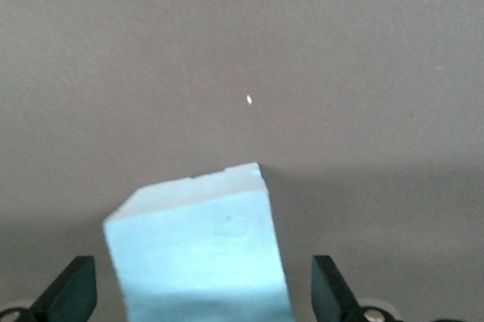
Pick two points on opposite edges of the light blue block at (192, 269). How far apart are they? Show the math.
Physical size: about 5.9 cm
Endpoints: (121, 286), (277, 251)
Size in pixels = sqrt((277 - 121)^2 + (286 - 251)^2) = 160 px
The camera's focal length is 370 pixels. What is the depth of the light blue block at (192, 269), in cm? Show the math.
Depth = focal length * physical size / size in pixels = 370 * 5.9 / 160 = 13.6 cm
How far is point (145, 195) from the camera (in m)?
0.173
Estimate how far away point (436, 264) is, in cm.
19.8
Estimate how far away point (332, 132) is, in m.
0.191
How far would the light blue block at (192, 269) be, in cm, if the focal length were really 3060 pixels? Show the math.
Depth = focal length * physical size / size in pixels = 3060 * 5.9 / 160 = 112.8 cm
